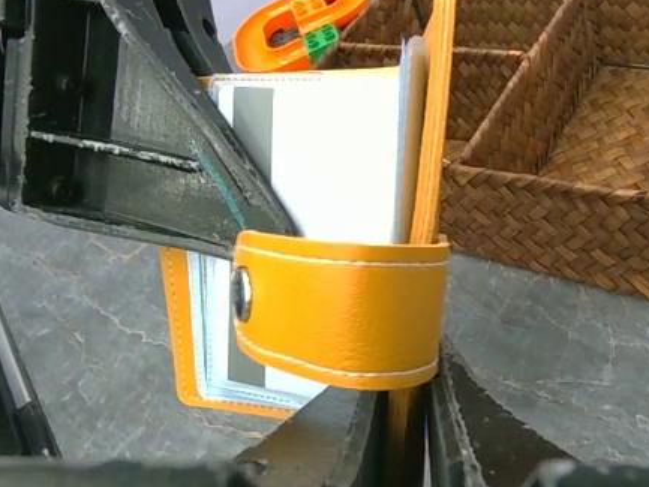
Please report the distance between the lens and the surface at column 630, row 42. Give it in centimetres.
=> 42.7
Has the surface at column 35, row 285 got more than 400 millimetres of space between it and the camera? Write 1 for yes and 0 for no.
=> 1
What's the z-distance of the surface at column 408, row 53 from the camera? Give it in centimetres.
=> 10.7
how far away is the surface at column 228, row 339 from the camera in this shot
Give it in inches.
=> 7.7
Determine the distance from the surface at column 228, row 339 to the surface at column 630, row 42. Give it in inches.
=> 14.6
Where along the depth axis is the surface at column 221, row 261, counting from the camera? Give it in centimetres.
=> 19.3
